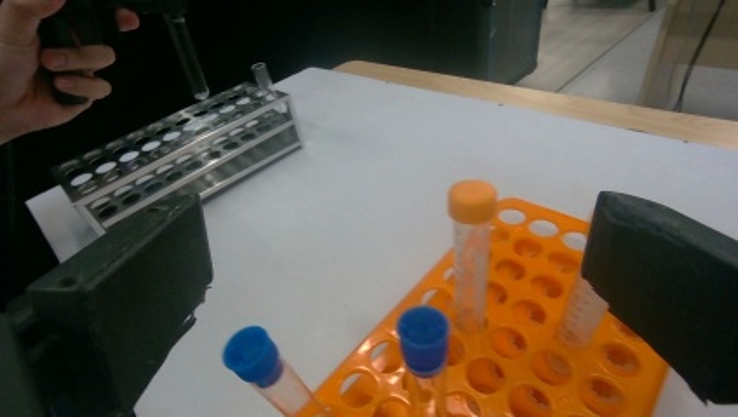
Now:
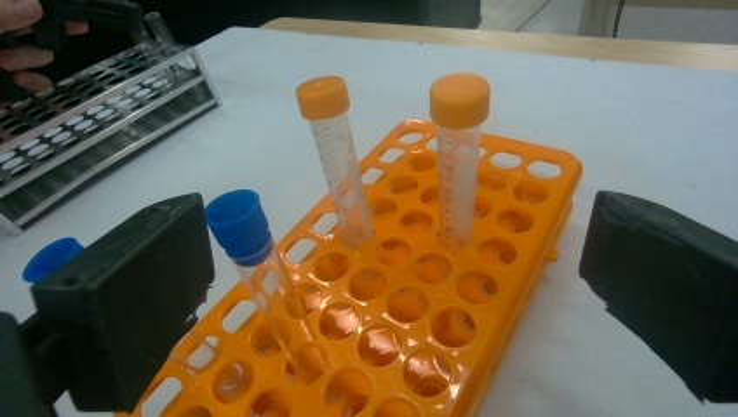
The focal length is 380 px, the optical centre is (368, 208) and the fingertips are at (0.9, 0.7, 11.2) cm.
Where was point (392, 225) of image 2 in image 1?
[504, 312]
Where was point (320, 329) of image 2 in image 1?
[437, 414]
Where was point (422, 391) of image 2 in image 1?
out of view
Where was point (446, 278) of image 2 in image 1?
[567, 381]
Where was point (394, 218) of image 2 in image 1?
[505, 305]
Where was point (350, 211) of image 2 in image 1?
[464, 292]
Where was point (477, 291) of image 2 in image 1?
[600, 400]
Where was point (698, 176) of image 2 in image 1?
out of view
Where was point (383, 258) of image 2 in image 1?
[499, 348]
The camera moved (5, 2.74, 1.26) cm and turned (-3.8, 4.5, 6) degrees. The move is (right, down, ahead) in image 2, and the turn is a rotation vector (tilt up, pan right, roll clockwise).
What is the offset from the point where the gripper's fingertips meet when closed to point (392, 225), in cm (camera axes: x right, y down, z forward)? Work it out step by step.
Match in image 1: (504, 312)
Lens distortion: small
Corrected for the turn = (504, 312) rotated by (3.8, -4.5, -6) degrees = (478, 271)
Shift in x = 478 − 392 = 86 px
Pixels from centre = 478 − 368 = 110 px
Depth = (focal length × move right − pixels from centre × move ahead) ÷ shift = (380 × 5 − 110 × 1.26) ÷ 86 = (1900 − 138.6) ÷ 86 = 1761.4 ÷ 86 = 20.5 cm
Right of the camera = (x − centre x) × depth ÷ focal length = (392 − 368) × 20.5 ÷ 380 = 1.3 cm
Down from the camera = (y − centre y) × depth ÷ focal length = (225 − 208) × 20.5 ÷ 380 = 0.9 cm
Offset = (right, down, depth) − fingertips = (1.3, 0.9, 20.5) − (0.9, 0.7, 11.2) = (0.4, 0.2, 9.3) cm
If I closed now, would that point be between the fingertips? no
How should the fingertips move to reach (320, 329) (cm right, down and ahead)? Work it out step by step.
Match in image 1: (437, 414)
Lens distortion: small
Corrected for the turn = (437, 414) rotated by (3.8, -4.5, -6) degrees = (424, 374)
Shift in x = 424 − 320 = 104 px
Pixels from centre = 424 − 368 = 56 px
Depth = (focal length × move right − pixels from centre × move ahead) ÷ shift = (380 × 5 − 56 × 1.26) ÷ 104 = (1900 − 70.56) ÷ 104 = 1829.44 ÷ 104 = 17.6 cm
Right of the camera = (x − centre x) × depth ÷ focal length = (320 − 368) × 17.6 ÷ 380 = -2.2 cm
Down from the camera = (y − centre y) × depth ÷ focal length = (329 − 208) × 17.6 ÷ 380 = 5.6 cm
Offset = (right, down, depth) − fingertips = (-2.2, 5.6, 17.6) − (0.9, 0.7, 11.2) = (-3.1, 4.9, 6.4) cm
If I closed now, would that point be between the fingertips? no
